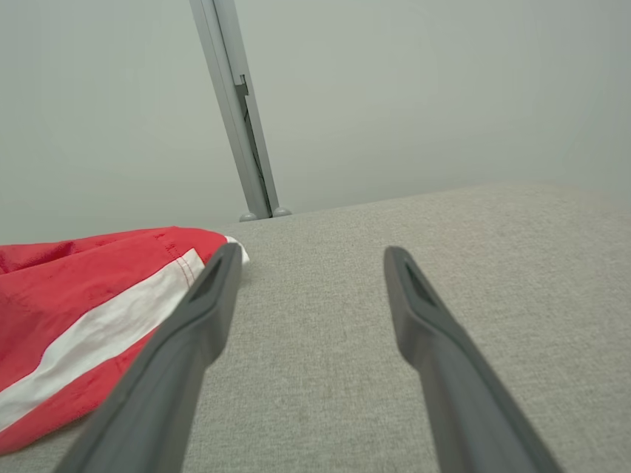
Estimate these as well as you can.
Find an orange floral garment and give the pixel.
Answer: I can't tell, because I don't see any orange floral garment.
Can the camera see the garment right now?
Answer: Yes.
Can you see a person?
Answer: No.
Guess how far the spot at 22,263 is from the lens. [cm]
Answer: Approx. 27.1 cm.
